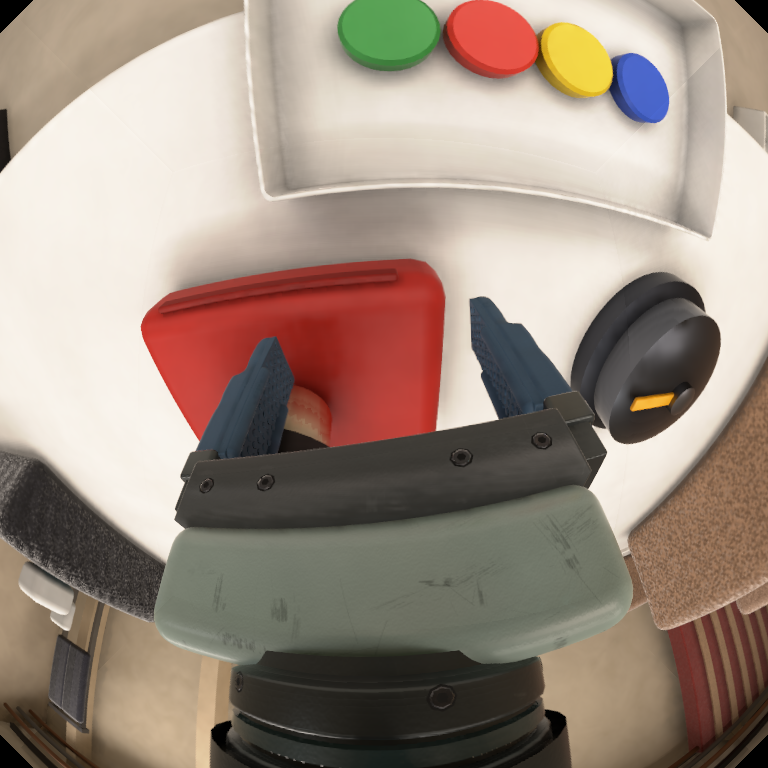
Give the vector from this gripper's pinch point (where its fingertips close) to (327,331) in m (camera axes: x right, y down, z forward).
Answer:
(-0.029, -0.009, 0.029)

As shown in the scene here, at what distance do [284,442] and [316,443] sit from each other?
17mm

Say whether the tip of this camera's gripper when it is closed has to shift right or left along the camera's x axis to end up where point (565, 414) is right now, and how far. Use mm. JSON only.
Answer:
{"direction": "right", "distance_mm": 52}

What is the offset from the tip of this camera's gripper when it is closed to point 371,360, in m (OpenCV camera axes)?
(-0.004, 0.007, 0.043)

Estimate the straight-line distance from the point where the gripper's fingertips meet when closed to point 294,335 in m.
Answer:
0.06

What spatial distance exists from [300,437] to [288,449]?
10mm

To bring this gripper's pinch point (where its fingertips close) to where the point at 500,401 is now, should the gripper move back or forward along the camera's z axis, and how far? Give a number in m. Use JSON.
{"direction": "back", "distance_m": 0.037}

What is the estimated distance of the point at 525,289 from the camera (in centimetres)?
22.9

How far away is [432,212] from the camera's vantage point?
0.19 meters

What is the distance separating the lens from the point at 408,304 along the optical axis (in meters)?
0.17

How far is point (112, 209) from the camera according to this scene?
0.16 metres

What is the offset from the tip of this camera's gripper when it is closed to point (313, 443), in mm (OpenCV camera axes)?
(-30, 50, -5)

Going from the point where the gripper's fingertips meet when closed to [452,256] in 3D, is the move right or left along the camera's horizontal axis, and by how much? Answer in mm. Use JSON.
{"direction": "right", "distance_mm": 54}

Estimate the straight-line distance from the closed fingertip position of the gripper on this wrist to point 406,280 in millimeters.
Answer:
45

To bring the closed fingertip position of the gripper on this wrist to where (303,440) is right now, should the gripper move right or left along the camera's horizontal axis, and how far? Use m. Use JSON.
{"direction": "left", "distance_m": 0.034}

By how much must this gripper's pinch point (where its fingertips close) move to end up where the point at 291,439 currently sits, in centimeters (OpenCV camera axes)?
(-3.9, 4.7, -1.1)

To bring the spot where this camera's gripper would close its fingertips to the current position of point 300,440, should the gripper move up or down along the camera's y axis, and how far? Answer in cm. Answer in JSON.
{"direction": "down", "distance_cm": 4.8}

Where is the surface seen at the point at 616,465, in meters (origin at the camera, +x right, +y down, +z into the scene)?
(0.398, 0.139, 0.421)

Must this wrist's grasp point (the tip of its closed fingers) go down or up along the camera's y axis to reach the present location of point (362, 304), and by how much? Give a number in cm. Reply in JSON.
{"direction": "up", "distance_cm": 2.3}
